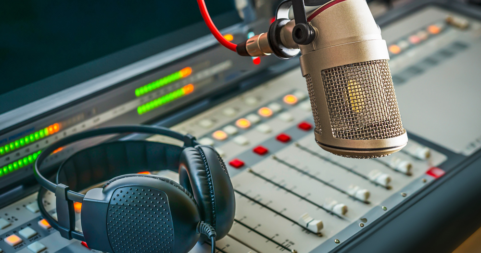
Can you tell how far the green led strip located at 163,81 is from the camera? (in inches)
34.1 in
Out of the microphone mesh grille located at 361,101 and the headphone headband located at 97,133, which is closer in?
the microphone mesh grille
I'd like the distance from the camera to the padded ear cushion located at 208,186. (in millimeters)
644 mm
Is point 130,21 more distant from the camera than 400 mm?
yes
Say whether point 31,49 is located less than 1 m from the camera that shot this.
yes
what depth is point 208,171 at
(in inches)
25.6 in
